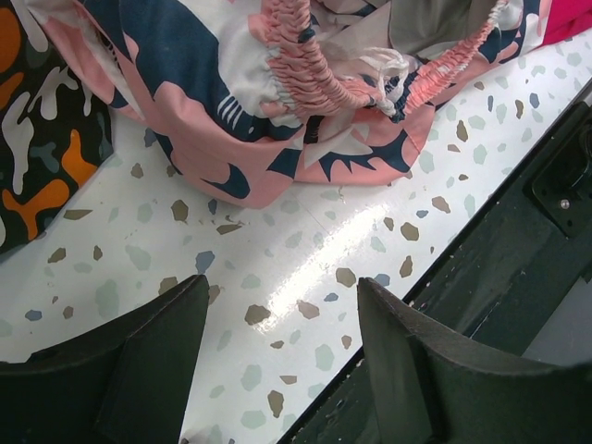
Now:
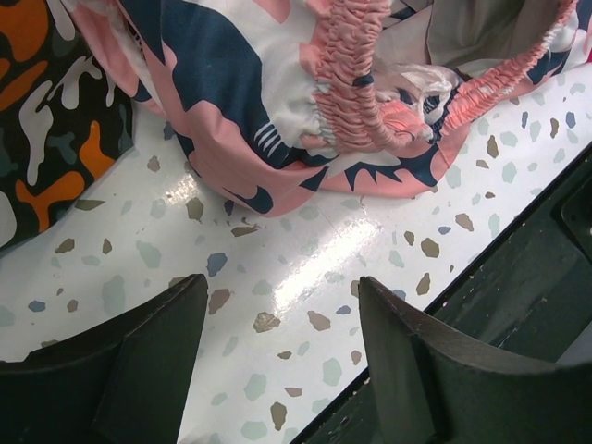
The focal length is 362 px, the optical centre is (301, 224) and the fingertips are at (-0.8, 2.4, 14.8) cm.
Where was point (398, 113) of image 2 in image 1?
[357, 85]
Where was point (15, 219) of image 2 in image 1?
[4, 227]
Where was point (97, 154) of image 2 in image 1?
[79, 161]
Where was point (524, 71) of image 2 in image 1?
[475, 47]
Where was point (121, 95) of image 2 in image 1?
[98, 103]
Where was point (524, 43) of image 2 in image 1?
[477, 27]
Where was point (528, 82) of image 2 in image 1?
[484, 61]
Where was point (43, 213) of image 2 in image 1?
[31, 220]
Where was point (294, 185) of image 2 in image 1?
[266, 162]
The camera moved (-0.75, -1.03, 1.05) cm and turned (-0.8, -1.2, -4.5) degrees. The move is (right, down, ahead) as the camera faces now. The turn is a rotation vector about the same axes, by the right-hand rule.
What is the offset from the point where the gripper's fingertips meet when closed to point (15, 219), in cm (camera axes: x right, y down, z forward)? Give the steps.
In image 1: (4, 227)
Lens distortion: small
With the camera's turn undone = (4, 227) rotated by (0.8, 1.2, 4.5) degrees = (17, 199)
Shift in y = 199 − 219 = -20 px
Pixels from centre = 199 − 224 = -25 px
Depth = (focal length × move down − pixels from centre × move ahead) / shift = (362 × (-1.03) − (-25) × 1.05) / (-20) = (-372.86 − (-26.25)) / (-20) = -346.61 / (-20) = 17.3 cm
Right of the camera ≈ -13.9 cm
Down from the camera ≈ -0.3 cm
Offset = (right, down, depth) − fingertips = (-13.9, -0.3, 17.3) − (-0.8, 2.4, 14.8) = (-13.1, -2.7, 2.5) cm
If I closed now, would that point be between the fingertips? no
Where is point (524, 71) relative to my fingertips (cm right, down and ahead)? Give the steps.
In image 1: (475, 47)
Lens distortion: small
With the camera's turn undone = (475, 47) rotated by (0.8, 1.2, 4.5) degrees = (499, 54)
Shift in x = 499 − 524 = -25 px
Pixels from centre = 499 − 301 = 198 px
Depth = (focal length × move right − pixels from centre × move ahead) / shift = (362 × (-0.75) − 198 × 1.05) / (-25) = (-271.5 − 207.9) / (-25) = -479.4 / (-25) = 19.2 cm
Right of the camera ≈ 12.0 cm
Down from the camera ≈ -8.3 cm
Offset = (right, down, depth) − fingertips = (12.0, -8.3, 19.2) − (-0.8, 2.4, 14.8) = (12.8, -10.7, 4.4) cm
If I closed now, would that point be between the fingertips? no
